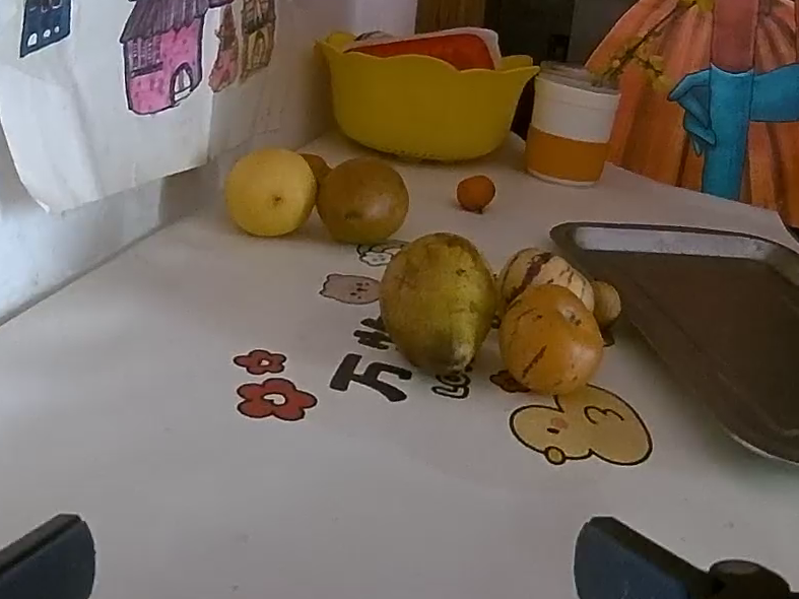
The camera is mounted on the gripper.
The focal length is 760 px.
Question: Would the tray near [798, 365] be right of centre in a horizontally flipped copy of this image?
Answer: no

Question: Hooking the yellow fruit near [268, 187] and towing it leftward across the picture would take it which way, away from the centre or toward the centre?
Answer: away from the centre

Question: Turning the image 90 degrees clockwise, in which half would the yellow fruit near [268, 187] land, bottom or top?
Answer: top

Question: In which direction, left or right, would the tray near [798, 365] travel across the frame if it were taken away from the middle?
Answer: right

